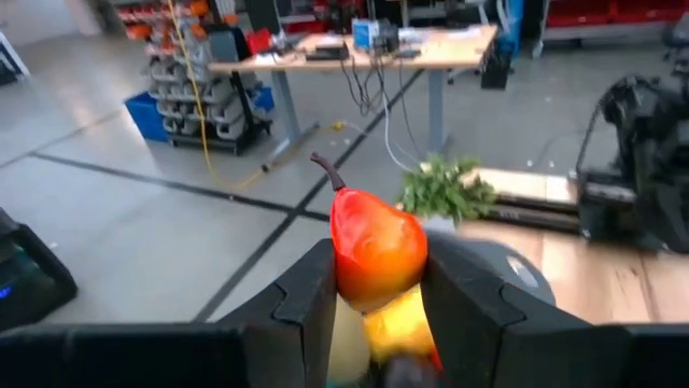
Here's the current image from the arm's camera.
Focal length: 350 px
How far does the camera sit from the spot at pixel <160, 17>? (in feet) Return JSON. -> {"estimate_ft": 8.2}
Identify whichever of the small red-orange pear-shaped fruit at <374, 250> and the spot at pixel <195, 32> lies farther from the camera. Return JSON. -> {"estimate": "spot at pixel <195, 32>"}
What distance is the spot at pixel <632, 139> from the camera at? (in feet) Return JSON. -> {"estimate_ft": 1.6}
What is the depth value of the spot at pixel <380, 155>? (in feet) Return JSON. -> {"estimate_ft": 8.7}
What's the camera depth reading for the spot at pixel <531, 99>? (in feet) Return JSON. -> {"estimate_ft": 10.0}
